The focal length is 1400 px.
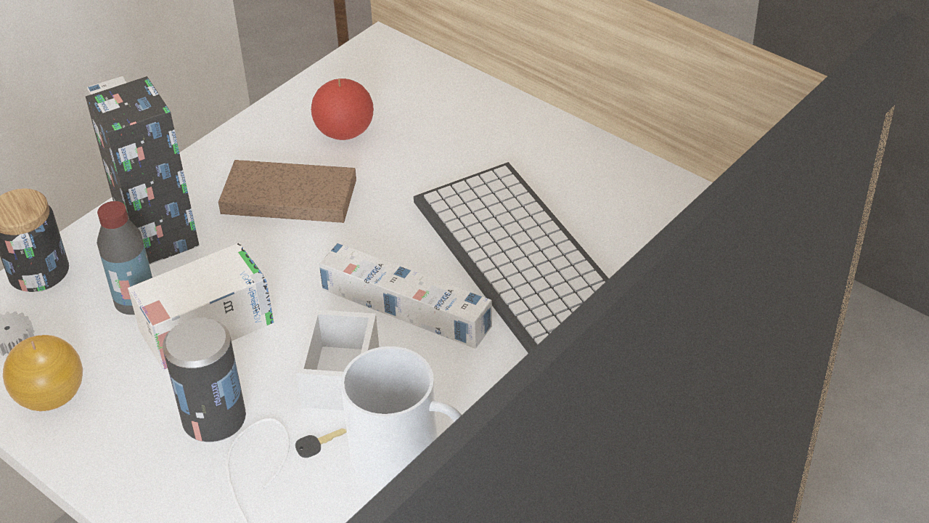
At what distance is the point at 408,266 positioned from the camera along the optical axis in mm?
1607

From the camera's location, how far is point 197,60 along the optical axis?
221.9 centimetres

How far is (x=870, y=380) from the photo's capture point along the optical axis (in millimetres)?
2636

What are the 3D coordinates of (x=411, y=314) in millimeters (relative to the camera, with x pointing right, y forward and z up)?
(-57, 1529, -58)

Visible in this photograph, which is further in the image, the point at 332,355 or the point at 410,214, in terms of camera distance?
the point at 410,214

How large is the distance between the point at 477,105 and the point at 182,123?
0.641 m

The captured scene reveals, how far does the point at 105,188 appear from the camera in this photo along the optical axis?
2.185 m

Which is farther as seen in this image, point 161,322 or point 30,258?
point 30,258

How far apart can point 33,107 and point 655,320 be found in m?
1.139

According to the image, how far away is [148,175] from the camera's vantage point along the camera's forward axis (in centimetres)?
154.0

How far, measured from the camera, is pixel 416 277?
5.032ft

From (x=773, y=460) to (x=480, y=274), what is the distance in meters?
0.465

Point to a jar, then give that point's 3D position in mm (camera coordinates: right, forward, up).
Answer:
[30,241], at (-475, 1536, 22)

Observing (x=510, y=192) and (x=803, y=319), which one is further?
(x=510, y=192)

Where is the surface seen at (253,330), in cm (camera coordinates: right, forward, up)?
(-23.1, 153.7, -7.5)

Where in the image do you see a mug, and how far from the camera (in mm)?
(387, 393), 1416 mm

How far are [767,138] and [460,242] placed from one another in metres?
0.448

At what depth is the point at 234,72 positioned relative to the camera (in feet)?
7.539

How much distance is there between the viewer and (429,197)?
1667 millimetres
